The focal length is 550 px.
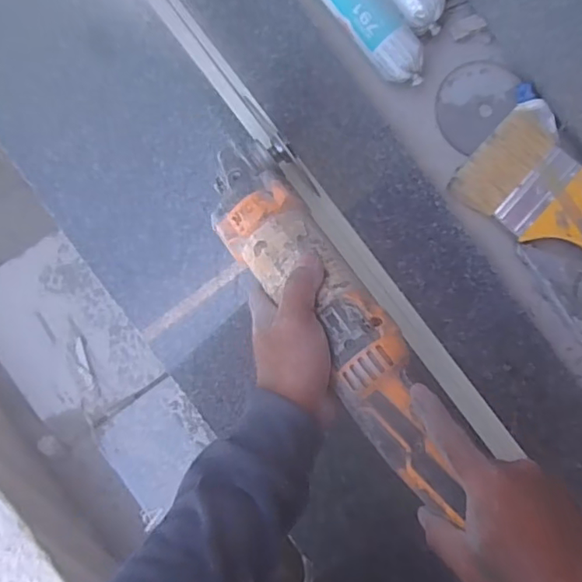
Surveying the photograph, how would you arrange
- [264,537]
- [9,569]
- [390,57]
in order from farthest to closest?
[9,569] → [390,57] → [264,537]

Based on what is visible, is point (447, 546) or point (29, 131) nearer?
point (447, 546)

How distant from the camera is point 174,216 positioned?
53.6 cm

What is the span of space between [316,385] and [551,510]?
0.163 m

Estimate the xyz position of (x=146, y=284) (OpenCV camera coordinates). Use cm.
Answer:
(-13.1, -0.8, 53.6)

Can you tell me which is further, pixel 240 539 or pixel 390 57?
pixel 390 57

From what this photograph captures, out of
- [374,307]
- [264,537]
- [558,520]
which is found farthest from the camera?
[374,307]

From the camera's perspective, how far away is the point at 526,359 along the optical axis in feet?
1.697

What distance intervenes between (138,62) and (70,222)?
166mm

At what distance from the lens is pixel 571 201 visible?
0.507m

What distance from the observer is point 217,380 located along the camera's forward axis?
20.96 inches

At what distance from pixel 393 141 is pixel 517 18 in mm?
158

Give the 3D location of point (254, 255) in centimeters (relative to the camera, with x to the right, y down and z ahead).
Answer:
(-2.5, -2.9, 43.4)

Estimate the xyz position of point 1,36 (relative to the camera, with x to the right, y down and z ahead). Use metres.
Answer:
(-0.269, -0.242, 0.542)

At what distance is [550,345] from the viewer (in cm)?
51.5

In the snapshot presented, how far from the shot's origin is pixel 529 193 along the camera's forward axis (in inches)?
20.23

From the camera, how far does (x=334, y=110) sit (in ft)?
1.740

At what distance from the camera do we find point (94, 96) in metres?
0.540

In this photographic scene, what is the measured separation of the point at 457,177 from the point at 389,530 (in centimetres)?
34.5

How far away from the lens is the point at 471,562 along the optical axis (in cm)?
32.3

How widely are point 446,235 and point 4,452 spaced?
3.607ft

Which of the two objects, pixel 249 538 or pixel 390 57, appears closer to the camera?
pixel 249 538

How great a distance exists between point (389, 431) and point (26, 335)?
1.093 m
